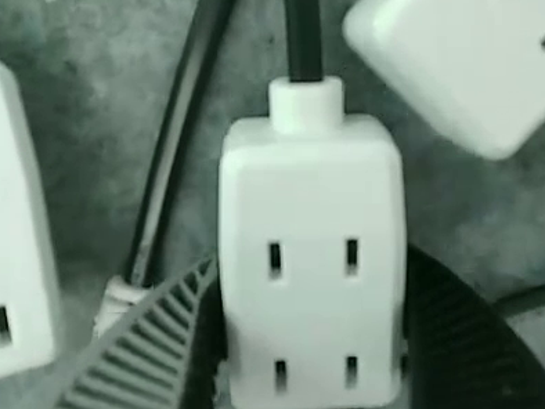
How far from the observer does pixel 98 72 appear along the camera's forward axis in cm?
10.9

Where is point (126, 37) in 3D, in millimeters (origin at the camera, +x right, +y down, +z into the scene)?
(-25, -28, 107)

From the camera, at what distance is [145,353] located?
95 millimetres

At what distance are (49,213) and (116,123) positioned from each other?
2.2cm

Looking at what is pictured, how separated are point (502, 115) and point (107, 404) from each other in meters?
0.07

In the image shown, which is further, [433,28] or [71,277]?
[71,277]

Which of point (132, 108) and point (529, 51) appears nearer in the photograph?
point (529, 51)

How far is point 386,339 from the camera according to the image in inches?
4.02

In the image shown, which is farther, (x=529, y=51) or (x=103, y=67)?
(x=103, y=67)

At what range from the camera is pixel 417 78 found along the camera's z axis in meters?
0.09

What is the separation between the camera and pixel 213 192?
118mm

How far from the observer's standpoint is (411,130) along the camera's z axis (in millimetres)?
114

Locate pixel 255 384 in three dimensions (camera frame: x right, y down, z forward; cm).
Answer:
(-0.3, 3.0, 10.6)

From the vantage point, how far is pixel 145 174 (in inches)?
4.58

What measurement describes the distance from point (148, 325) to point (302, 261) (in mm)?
26

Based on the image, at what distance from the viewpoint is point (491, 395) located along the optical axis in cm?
8.4

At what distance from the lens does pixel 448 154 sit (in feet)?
0.38

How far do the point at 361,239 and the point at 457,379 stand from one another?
24 mm

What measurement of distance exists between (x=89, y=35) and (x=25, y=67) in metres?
0.01

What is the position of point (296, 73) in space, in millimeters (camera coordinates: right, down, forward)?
(4, -20, 93)
